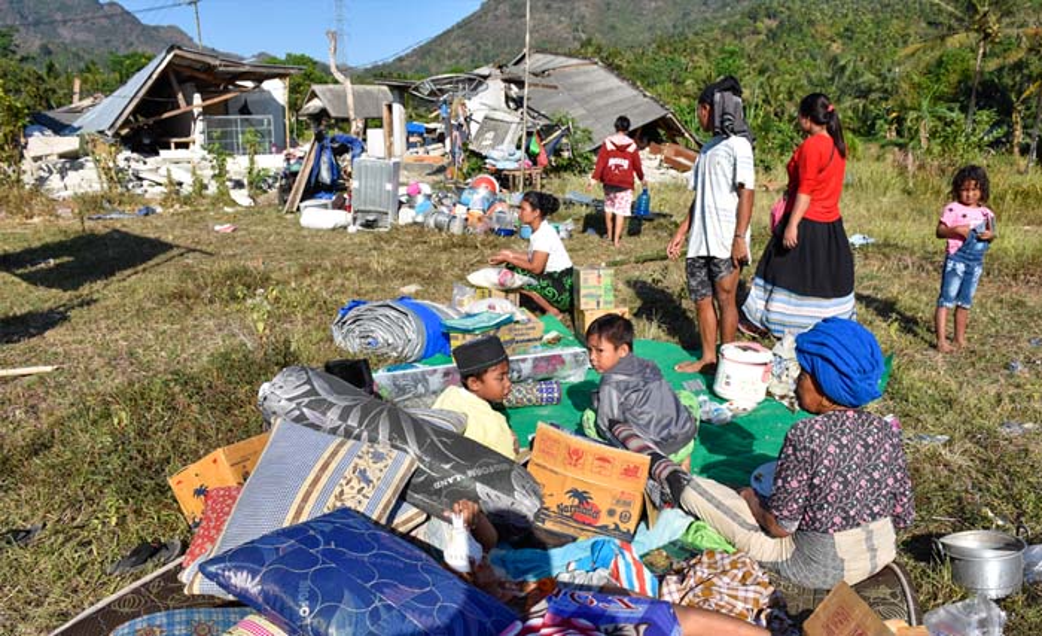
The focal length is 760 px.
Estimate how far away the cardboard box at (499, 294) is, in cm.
621.1
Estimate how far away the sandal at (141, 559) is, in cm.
311.3
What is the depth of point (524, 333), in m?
5.480
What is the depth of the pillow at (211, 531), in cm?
298.2
